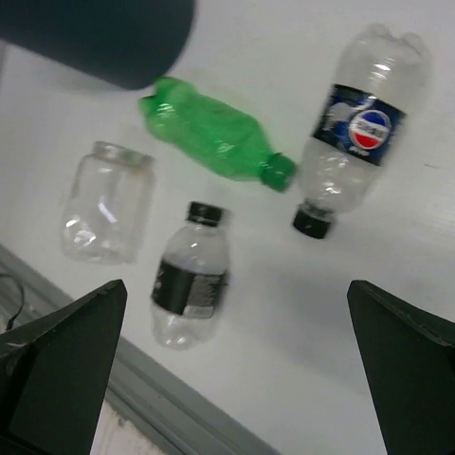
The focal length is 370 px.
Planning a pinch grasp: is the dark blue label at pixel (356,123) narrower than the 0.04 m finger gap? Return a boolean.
false

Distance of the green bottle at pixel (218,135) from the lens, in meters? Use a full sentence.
In this image, the depth of the green bottle at pixel (218,135) is roughly 0.328 m.

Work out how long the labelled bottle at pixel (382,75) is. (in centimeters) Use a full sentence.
In the real world, the longest dimension of the labelled bottle at pixel (382,75) is about 15.1 cm.

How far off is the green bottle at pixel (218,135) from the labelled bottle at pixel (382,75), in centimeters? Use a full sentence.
As the crow flies, the labelled bottle at pixel (382,75) to the green bottle at pixel (218,135) is 14.2 cm.

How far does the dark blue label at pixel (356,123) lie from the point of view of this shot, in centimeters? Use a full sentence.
From the lens, the dark blue label at pixel (356,123) is about 25.4 cm away.

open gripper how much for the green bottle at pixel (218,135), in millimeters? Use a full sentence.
For the green bottle at pixel (218,135), the width is 59 mm.

